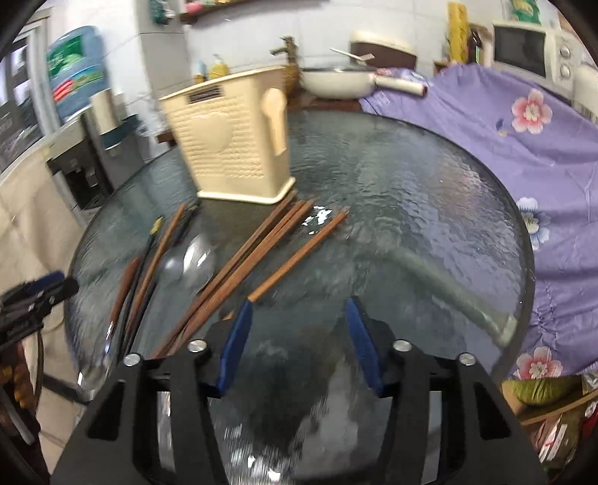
### Give me the range from the camera to point 275,241.
roughly 22.5 centimetres

### Report the depth value at point 343,282.
roughly 19.3 centimetres

### Give me the range from the camera to point 269,247.
roughly 22.0 centimetres

### How far back is point 412,91 relative to point 142,292, as seen by the camera?
roughly 35.7 centimetres

### What distance separates point 390,321 from the camera?
roughly 16.1 centimetres

### Report the point-to-point distance between point 312,265 and point 390,321.
roughly 8.5 centimetres

### Find out if point 312,265 is farther than 30 centimetres from the camera
no

